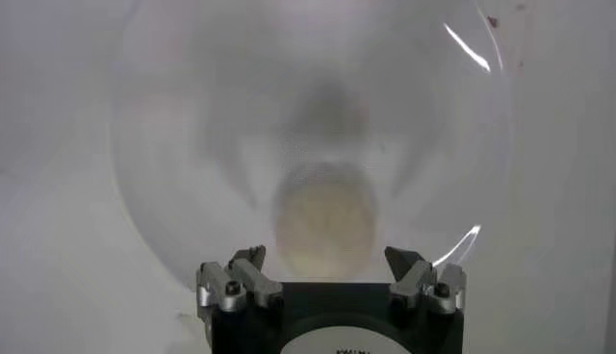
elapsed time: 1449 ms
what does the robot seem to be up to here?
it seems to be reaching toward something clear and round, but the exact task isn't clear.

Looking at this photo, what's the depth of the spot at (x=325, y=221)? Give it in cm. Digits only.
27.5

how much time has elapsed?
1449 ms

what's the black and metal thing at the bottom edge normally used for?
it's a gripper, used for grabbing and holding things.

depth of point (x=232, y=162)
Give it in cm. Digits only.
25.9

Out of point (x=425, y=239) and point (x=315, y=332), which one is the farther away?
point (x=425, y=239)

Range to point (x=349, y=202)? Give it in cm. Digits only.
27.6

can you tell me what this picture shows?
a gripper with open jaws is over a clear, shiny round thing on a whitish surface, with a blurry pale yellowish disc in the middle.

